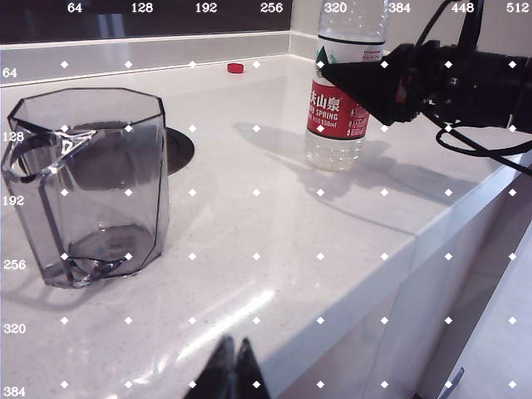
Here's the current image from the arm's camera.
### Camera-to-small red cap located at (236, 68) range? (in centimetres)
74.5 cm

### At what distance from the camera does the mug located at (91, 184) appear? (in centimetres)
19.0 cm

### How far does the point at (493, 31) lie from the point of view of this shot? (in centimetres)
62.4 cm

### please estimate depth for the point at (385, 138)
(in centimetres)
49.5 cm

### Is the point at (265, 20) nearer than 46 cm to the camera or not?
No

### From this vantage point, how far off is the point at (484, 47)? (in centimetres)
64.0 cm

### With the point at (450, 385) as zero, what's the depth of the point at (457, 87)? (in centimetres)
-66.6 cm

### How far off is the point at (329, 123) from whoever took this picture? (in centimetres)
38.1 cm

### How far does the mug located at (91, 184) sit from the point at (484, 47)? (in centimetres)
68.4 cm

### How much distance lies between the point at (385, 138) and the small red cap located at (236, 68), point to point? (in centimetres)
37.7 cm

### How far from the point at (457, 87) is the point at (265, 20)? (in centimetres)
72.3 cm

